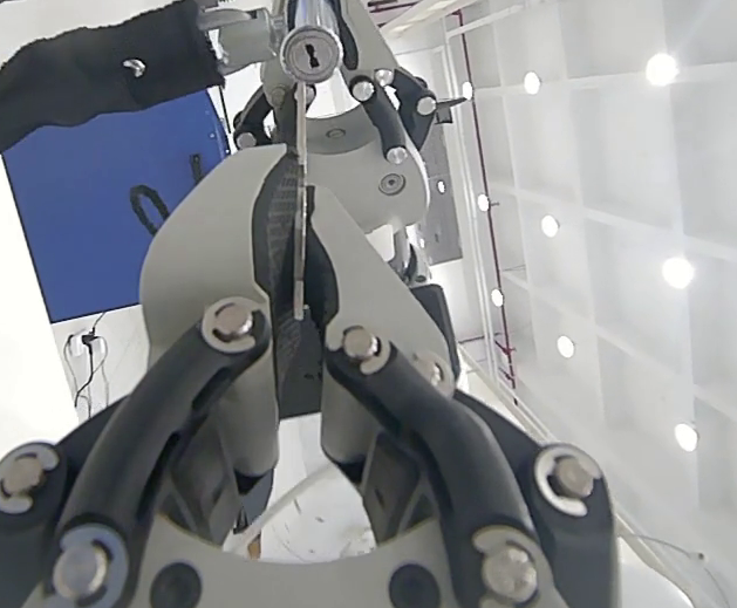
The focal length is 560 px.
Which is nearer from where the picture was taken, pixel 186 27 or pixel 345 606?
pixel 345 606

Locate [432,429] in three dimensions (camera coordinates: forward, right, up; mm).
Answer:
(80, 8, -16)

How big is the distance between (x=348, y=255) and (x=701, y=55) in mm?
4133

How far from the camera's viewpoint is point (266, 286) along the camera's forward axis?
104 mm

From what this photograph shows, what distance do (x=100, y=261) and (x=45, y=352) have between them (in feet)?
1.69

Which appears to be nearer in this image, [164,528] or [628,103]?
[164,528]

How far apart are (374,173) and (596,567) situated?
179 mm

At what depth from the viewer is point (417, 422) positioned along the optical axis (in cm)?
8.1

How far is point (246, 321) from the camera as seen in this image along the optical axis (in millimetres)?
87

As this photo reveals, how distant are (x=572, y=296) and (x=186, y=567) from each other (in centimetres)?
570.0

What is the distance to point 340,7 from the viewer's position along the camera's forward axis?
0.18 m

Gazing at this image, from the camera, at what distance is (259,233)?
10.4cm

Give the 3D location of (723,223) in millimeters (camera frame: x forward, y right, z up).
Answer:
(3618, 2192, 500)

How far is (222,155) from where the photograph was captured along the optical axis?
1065mm

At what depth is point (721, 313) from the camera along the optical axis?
384.8cm

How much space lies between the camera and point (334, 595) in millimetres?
65

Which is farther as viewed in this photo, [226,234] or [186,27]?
[186,27]
